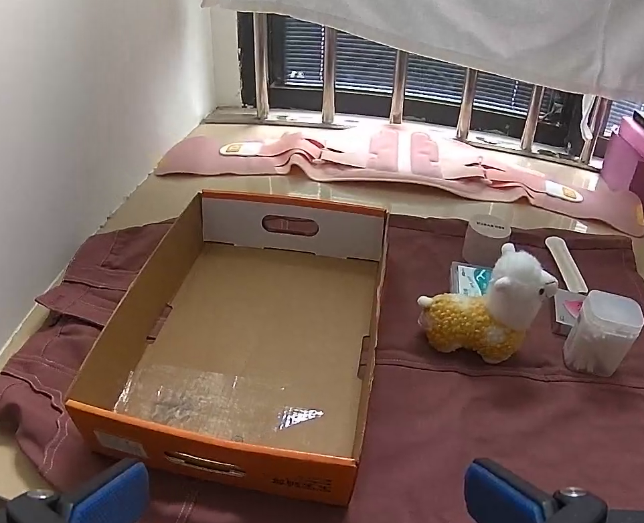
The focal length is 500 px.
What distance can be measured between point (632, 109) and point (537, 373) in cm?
72.9

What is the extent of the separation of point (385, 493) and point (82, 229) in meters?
0.519

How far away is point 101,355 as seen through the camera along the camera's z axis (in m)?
0.389

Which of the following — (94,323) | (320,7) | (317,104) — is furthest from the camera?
(317,104)

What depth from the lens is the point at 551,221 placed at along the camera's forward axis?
72.5cm

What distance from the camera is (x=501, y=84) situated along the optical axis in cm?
96.5

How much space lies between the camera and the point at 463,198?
2.485 ft

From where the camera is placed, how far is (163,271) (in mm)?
506

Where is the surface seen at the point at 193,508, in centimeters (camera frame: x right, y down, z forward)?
(-9.9, 18.6, 34.0)

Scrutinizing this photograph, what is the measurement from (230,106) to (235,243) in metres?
0.572

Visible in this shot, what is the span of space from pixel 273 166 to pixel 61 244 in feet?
1.191

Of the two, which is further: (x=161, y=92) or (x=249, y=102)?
(x=249, y=102)

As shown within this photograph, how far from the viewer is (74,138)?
0.582m

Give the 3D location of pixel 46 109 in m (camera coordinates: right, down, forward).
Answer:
(-0.320, -0.193, 0.513)

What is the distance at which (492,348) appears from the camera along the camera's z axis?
0.459 m

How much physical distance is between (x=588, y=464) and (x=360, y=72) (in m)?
0.858

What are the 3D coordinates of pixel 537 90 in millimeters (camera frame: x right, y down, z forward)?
(402, -335, 850)

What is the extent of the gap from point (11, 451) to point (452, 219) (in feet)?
1.940

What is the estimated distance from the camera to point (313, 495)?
0.342m

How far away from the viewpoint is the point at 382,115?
102.4 cm

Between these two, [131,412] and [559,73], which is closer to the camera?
[131,412]

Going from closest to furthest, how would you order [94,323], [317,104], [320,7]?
[94,323], [320,7], [317,104]

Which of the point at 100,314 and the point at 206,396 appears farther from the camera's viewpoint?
the point at 100,314
